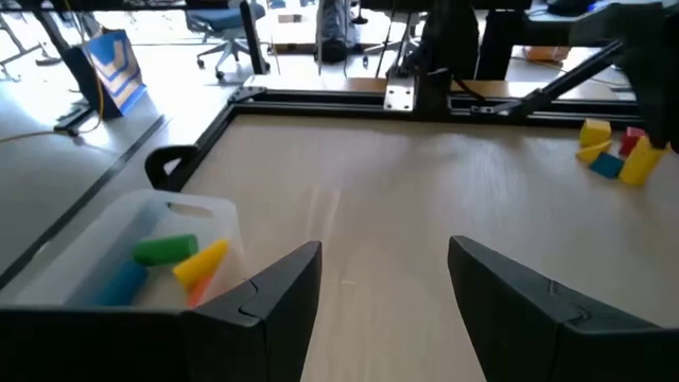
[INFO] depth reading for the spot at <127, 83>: 2.53 m
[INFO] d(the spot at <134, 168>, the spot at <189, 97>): 0.88 m
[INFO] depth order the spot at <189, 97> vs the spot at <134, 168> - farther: The spot at <189, 97>
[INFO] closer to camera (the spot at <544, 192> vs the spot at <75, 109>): The spot at <544, 192>
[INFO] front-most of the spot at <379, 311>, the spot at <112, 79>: The spot at <379, 311>
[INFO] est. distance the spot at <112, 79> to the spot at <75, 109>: 0.39 m
